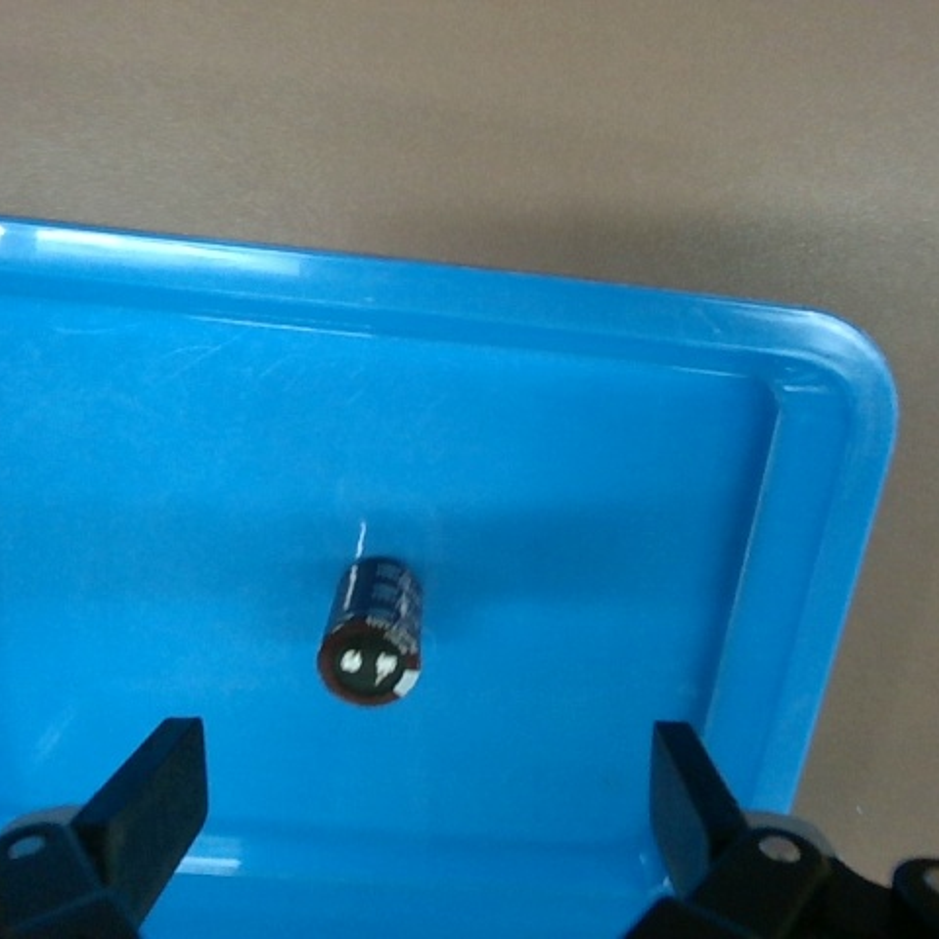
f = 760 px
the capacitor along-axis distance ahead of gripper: 2 in
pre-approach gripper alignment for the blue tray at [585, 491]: 2 in to the right and 2 in up
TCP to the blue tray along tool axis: 4 in
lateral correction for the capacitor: left
